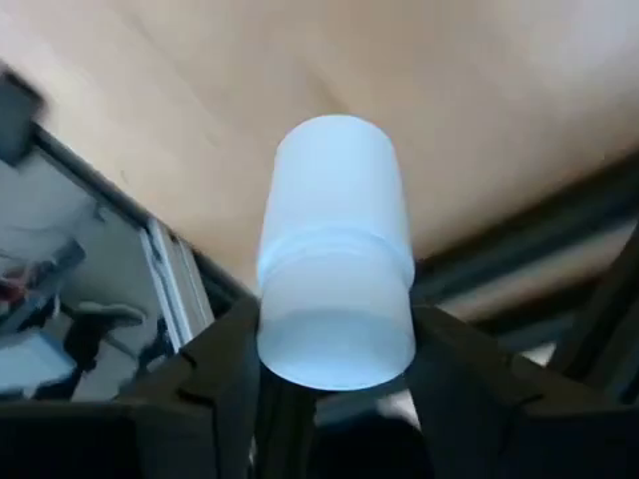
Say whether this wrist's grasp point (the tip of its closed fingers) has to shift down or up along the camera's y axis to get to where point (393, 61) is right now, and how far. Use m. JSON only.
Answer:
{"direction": "up", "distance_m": 0.089}

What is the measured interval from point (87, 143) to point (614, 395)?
25.1 cm

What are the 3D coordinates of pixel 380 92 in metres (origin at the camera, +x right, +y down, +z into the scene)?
(0.025, -0.061, 0.182)

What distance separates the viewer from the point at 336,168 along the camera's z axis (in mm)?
111

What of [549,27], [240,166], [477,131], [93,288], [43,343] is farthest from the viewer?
[93,288]

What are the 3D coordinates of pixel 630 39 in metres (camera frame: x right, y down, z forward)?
(0.107, -0.069, 0.157)

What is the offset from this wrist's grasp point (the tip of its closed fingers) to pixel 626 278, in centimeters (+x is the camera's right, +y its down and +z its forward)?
(9.9, -0.6, 3.9)

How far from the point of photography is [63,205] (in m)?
0.578

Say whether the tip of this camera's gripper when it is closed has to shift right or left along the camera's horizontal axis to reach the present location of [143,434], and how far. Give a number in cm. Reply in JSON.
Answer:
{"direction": "left", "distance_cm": 1.8}

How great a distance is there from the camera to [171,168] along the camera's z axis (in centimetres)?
22.5

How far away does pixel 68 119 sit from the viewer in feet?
0.702

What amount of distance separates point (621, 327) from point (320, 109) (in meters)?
0.137

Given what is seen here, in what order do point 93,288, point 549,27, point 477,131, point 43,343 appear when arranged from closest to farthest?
point 549,27
point 477,131
point 43,343
point 93,288

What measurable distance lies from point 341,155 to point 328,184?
0.043 feet

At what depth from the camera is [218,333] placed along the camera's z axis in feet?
0.270

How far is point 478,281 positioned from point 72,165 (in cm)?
22.6

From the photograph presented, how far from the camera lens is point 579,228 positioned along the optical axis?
0.623ft

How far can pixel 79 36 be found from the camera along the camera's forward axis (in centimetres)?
18.4

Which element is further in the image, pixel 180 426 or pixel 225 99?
pixel 225 99

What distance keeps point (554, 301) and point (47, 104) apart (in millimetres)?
277

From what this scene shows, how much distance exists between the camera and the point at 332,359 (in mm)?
95

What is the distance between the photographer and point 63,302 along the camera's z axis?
127.3 centimetres

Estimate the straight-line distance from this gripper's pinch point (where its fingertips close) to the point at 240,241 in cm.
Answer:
15.1

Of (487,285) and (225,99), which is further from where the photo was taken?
(487,285)

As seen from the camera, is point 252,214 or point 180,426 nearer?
point 180,426

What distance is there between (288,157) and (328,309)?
2.18 inches

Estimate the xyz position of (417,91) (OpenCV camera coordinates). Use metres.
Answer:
(0.039, -0.060, 0.179)
